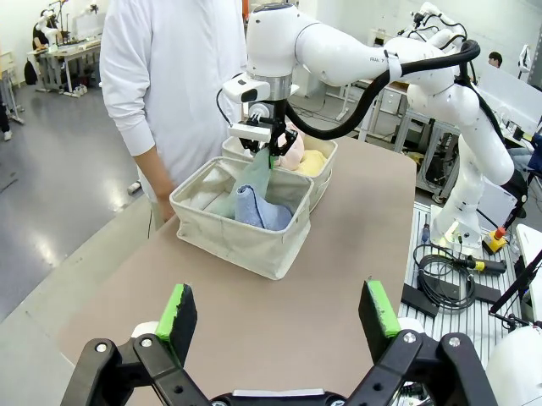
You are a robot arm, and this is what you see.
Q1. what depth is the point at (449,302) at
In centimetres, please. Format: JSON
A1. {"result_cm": 76.8}

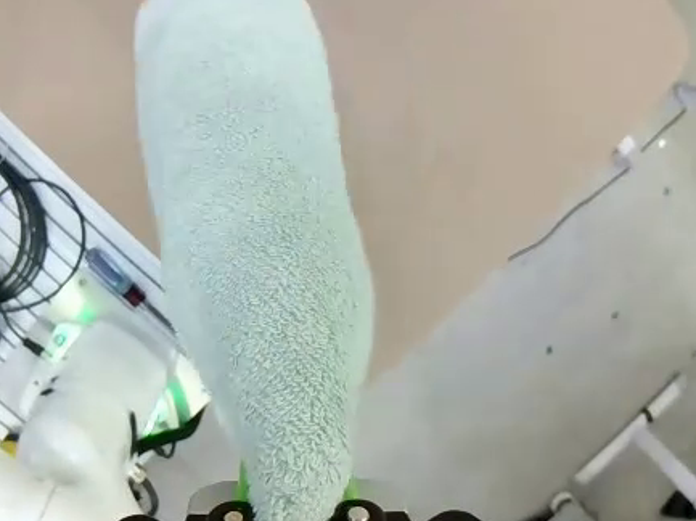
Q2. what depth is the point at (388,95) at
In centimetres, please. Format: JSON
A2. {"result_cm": 54.0}

